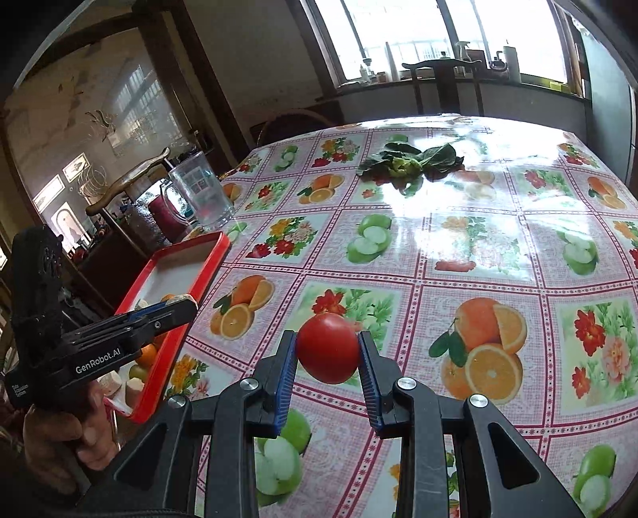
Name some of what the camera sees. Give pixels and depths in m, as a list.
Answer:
- red tomato (329, 348): 0.103 m
- tray (207, 271): 0.306 m

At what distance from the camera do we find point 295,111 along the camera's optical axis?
149.2 centimetres

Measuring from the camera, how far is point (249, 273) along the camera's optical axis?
30.6 centimetres

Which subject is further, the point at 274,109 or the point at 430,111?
the point at 274,109

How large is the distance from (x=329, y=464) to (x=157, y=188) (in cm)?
97.8

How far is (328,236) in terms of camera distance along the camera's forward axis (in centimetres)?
30.7

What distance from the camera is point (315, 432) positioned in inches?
5.89

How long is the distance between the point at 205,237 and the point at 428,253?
337mm

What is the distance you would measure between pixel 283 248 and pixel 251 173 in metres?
0.316

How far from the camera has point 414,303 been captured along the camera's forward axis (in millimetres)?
202

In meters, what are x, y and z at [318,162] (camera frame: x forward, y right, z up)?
(0.462, -0.014, 0.226)

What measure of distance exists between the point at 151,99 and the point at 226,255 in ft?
5.749

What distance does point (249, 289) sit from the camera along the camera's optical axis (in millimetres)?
282

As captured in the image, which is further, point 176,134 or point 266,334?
point 176,134

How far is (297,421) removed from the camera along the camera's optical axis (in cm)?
15.9

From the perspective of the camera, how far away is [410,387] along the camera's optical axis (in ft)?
0.236

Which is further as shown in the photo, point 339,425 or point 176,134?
point 176,134

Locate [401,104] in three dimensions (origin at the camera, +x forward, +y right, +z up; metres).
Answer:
(1.190, 0.464, 1.038)
